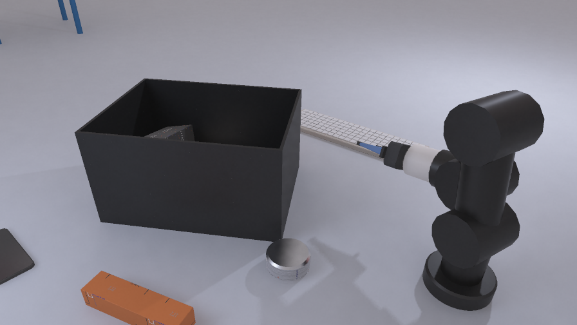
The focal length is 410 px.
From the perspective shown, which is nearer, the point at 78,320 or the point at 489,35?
the point at 78,320

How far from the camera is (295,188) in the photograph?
1007mm

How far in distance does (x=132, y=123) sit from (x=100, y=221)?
0.242 metres

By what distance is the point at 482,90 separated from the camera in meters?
1.592

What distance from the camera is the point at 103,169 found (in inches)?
31.82

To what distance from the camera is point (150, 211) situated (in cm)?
84.9

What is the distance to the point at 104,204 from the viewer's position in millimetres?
857

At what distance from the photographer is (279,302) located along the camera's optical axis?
71.4cm

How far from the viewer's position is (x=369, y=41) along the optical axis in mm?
2170

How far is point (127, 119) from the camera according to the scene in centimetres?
94.7

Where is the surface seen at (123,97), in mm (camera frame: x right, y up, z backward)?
(-375, 148, -921)

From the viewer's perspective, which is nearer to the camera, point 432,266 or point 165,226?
point 432,266

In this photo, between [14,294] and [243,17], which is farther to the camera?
[243,17]

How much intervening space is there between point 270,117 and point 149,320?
557mm

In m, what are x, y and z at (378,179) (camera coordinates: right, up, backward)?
(0.233, -0.044, -1.048)

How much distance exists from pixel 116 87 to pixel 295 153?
3.051ft

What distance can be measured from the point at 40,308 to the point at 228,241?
34.4cm
